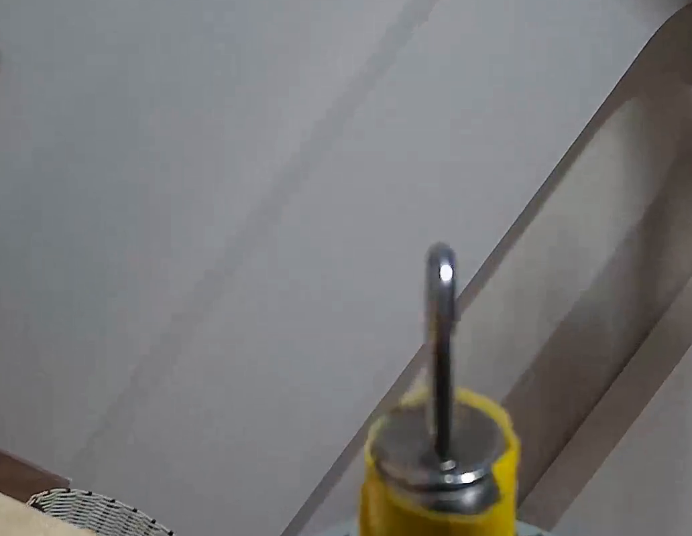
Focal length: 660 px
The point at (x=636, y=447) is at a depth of 77 inches.
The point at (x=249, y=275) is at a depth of 59 inches.
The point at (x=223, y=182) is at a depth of 64 inches.
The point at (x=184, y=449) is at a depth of 62 inches.
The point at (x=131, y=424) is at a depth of 60 inches.
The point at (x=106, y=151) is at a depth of 61 inches.
